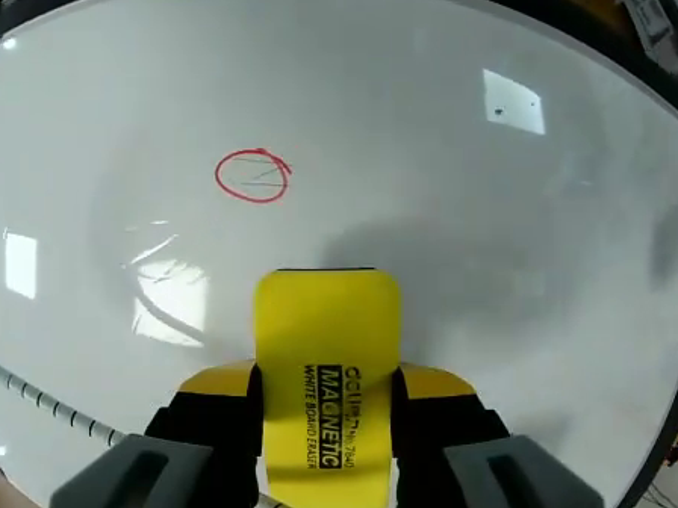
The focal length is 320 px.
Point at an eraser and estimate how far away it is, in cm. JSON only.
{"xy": [326, 389], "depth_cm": 9.4}
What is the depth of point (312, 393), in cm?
9.3
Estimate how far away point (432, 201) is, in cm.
16.7
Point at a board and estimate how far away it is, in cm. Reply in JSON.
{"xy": [486, 206], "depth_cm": 16.7}
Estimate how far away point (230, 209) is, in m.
0.165
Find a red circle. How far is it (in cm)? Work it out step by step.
Location: (251, 177)
Endpoints: (246, 200), (259, 148)
Size in the image = √((259 - 246)² + (200 - 148)²) = 54 px
True size ≈ 2.9 cm
Depth = focal length · true size / size in the image = 320 · 2.9 / 54 = 17.2 cm
